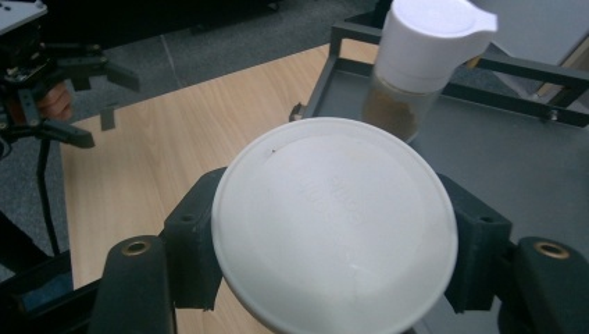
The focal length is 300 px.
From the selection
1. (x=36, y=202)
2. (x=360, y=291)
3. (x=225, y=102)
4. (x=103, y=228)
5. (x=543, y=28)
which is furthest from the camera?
(x=543, y=28)

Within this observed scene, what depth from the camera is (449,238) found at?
0.257 feet

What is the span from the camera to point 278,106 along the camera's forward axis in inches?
23.94

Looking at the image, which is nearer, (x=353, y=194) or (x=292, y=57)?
(x=353, y=194)

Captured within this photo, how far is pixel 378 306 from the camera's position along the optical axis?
0.071 m

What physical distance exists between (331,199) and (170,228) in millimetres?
43

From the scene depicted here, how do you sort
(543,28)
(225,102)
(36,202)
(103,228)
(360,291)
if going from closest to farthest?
(360,291) < (103,228) < (225,102) < (36,202) < (543,28)

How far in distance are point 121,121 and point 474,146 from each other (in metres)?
0.601

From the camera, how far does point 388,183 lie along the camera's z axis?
0.290 ft

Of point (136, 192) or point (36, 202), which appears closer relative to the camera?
point (136, 192)

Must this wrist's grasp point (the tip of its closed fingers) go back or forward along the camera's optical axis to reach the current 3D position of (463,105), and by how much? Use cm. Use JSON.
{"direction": "forward", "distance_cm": 29.5}

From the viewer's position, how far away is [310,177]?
90 mm

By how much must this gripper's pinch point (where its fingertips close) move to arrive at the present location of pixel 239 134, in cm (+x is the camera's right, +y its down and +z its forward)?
(-11.1, -6.9, 45.6)

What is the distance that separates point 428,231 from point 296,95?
570 millimetres

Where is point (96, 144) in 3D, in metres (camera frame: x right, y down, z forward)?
(-0.365, -0.043, 0.555)

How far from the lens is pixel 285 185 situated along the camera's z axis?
0.088 metres

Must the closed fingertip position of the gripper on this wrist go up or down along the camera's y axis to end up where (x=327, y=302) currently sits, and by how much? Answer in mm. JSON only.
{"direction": "down", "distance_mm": 26}

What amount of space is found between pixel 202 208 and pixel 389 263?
0.050m

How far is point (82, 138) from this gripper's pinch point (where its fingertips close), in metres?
0.365

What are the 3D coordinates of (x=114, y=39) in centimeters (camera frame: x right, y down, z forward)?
(-86.9, -61.7, 145.2)

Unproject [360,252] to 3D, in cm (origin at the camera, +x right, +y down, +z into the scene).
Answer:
(1.7, 2.2, 7.8)

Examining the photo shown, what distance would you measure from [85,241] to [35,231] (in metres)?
0.830

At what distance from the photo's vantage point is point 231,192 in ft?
0.282

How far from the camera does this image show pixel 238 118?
589mm

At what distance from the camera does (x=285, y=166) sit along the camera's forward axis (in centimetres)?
9.2

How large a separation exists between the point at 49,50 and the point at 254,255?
0.518 m
